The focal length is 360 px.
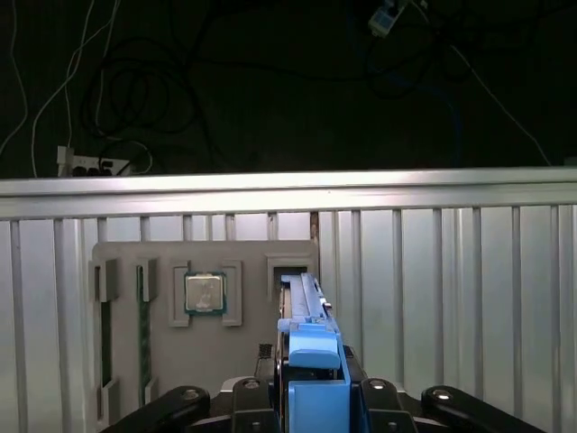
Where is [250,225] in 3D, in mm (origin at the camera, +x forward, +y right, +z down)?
(338, -36, 4)

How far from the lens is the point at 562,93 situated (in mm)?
1206

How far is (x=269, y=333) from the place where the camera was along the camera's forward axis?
0.330 meters

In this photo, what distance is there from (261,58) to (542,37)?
953 mm

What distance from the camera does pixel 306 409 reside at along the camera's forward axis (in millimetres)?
111

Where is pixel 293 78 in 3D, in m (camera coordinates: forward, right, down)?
(1.160, 0.016, -0.467)

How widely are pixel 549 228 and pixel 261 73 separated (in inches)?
39.51

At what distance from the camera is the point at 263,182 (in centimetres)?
33.7

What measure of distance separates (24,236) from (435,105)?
119.6 cm

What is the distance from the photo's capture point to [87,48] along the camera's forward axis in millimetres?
1149

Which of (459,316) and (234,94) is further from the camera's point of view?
(234,94)

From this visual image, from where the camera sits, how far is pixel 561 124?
1210mm

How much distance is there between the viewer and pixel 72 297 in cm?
33.2

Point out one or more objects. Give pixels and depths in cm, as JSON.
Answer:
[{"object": "grey fixture plate", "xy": [127, 258], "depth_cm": 32.2}, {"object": "processor chip", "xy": [205, 292], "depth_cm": 31.6}, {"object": "straight bright edge rail", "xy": [288, 194], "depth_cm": 33.9}]

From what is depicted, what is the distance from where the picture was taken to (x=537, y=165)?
1.213 metres

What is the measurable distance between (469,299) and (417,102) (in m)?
0.990

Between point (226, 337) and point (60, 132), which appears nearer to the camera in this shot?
point (226, 337)
